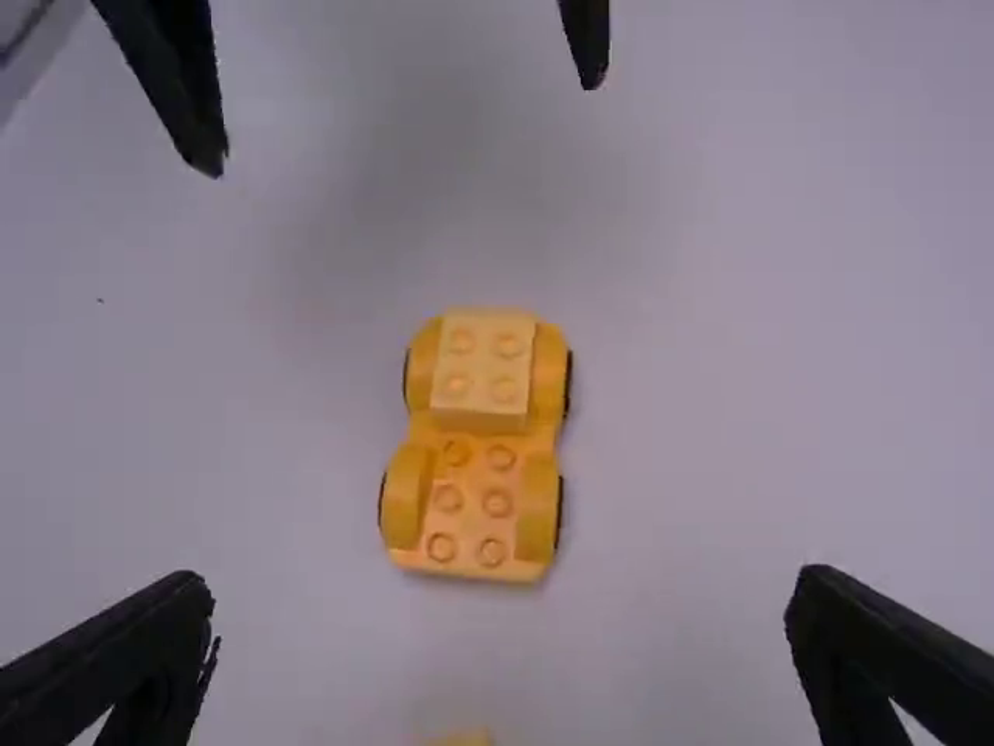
(1) Any idea how wide the car at 474,484 is?
A: 2.6 cm
B: 10.7 cm
C: 21.8 cm
D: 5.3 cm
Solution: D
(2) What size is the car at 474,484 along its longest edge?
A: 15.0 cm
B: 9.0 cm
Solution: B
(3) what is distance of the paler cabin block at 483,366 to the camera
A: 11.4 cm
B: 35.9 cm
C: 20.2 cm
D: 6.4 cm
Solution: C
